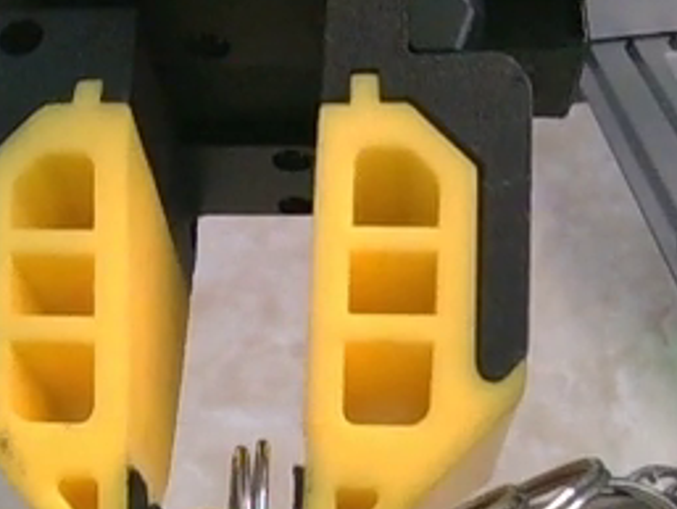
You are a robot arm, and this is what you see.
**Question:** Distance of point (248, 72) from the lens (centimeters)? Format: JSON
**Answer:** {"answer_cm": 15.5}

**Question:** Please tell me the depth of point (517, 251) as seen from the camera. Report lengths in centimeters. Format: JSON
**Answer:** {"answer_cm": 12.4}

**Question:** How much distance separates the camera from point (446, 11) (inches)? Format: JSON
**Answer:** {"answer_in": 5.1}

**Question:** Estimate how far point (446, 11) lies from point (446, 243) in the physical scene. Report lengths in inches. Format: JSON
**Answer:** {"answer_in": 1.2}

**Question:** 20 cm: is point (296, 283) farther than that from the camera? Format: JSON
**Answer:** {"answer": true}

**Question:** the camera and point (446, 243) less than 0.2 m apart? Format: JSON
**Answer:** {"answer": true}

